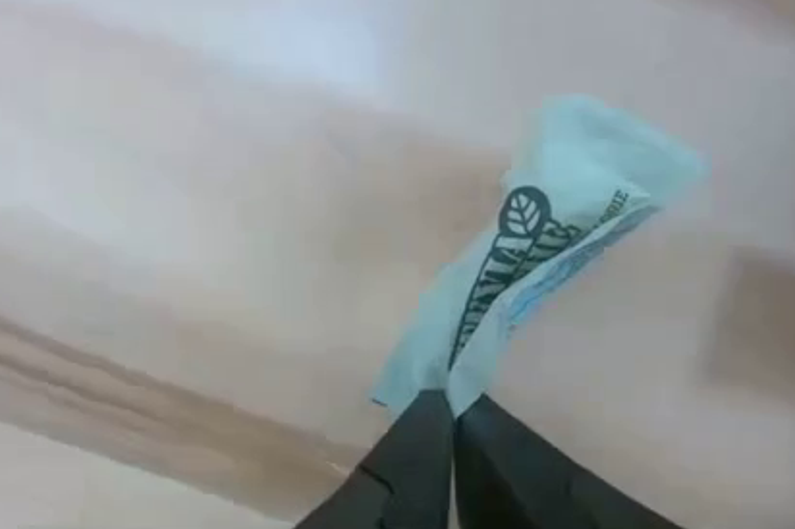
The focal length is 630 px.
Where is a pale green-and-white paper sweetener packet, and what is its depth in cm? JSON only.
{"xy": [574, 207], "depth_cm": 11.3}
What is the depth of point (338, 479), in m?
0.137
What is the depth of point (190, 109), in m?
0.132
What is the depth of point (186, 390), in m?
0.136
